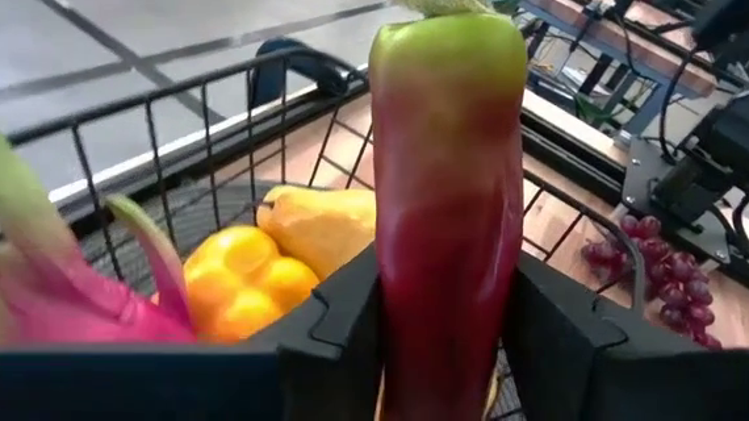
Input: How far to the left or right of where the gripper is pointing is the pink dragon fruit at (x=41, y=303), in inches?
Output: Left: 4.2 inches.
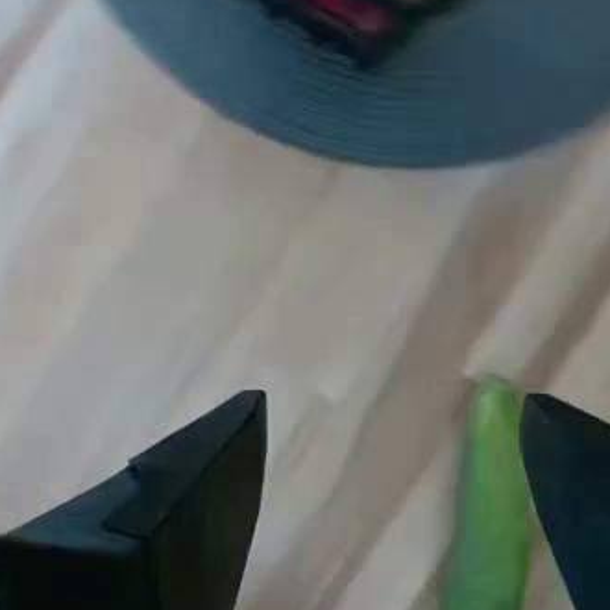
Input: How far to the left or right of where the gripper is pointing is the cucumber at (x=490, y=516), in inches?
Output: Right: 2.1 inches.
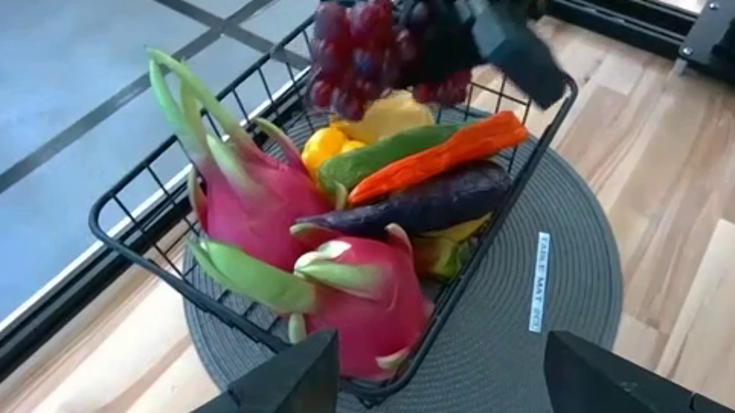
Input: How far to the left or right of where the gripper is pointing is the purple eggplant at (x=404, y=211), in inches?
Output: Left: 0.5 inches.
